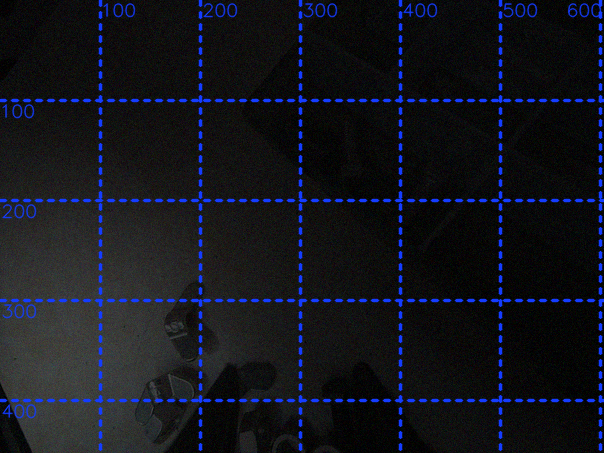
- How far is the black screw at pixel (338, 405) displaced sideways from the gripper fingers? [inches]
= right by 1.1
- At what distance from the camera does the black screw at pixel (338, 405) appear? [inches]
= 6.6
